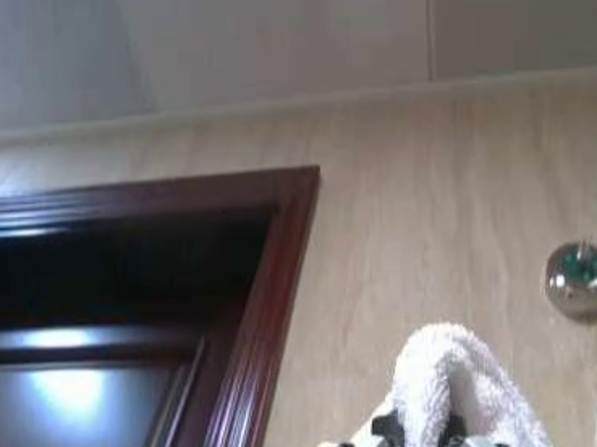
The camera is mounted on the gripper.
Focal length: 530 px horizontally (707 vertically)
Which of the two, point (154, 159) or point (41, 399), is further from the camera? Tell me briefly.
Point (154, 159) is deeper.
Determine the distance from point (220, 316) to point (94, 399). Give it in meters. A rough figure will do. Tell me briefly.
0.22 m
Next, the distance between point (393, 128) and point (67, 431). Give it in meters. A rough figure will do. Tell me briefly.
Close to 0.68 m.
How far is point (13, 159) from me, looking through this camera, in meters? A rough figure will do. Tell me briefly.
The depth is 1.29 m.
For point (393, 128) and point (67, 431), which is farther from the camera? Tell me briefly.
I'd go with point (393, 128).
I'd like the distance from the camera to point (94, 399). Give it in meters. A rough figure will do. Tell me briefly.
0.91 m or so.
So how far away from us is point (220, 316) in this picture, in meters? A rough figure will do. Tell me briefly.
I'd estimate 0.95 m.
